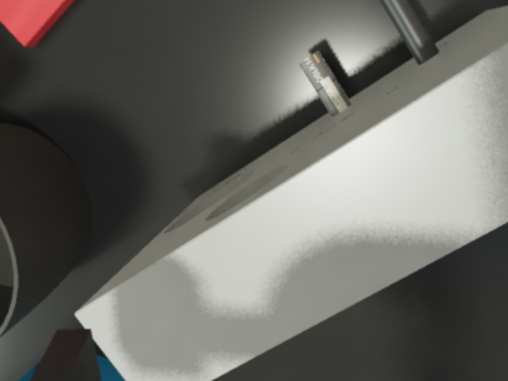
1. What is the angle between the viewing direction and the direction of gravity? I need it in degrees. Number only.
18
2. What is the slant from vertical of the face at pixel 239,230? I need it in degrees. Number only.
90
